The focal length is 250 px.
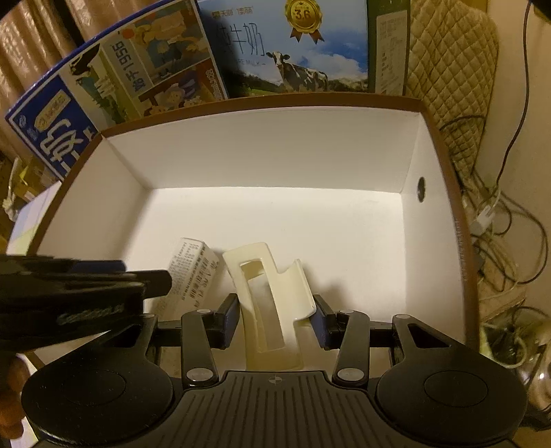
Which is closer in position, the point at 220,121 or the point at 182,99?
the point at 220,121

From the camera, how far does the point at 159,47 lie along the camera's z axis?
0.745 feet

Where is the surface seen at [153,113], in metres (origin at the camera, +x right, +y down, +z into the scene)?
(-0.164, -0.169, 0.291)

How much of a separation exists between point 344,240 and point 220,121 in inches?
6.27

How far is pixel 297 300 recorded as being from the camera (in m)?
0.130

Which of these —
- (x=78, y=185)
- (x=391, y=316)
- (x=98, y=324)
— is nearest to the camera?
(x=98, y=324)

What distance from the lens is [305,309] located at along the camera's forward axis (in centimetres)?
12.4

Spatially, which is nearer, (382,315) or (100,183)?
(382,315)

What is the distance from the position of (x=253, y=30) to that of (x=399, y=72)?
0.191 metres

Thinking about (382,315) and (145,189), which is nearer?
(382,315)

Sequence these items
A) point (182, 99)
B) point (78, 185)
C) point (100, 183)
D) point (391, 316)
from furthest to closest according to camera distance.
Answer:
point (182, 99)
point (100, 183)
point (78, 185)
point (391, 316)

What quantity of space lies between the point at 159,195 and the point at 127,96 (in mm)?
145

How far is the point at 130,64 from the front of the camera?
223 millimetres

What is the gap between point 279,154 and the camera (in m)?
0.238

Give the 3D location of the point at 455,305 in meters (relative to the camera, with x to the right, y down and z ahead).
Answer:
(0.089, 0.033, 0.101)

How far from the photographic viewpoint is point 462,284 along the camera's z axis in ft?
0.320

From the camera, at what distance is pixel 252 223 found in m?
0.268

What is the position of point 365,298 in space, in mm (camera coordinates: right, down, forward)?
(78, 52, 210)

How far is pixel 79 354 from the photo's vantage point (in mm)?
54

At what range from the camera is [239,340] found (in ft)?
0.686

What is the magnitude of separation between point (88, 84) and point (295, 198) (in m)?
0.291

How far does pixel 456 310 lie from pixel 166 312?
0.666ft

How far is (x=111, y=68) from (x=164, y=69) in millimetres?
72
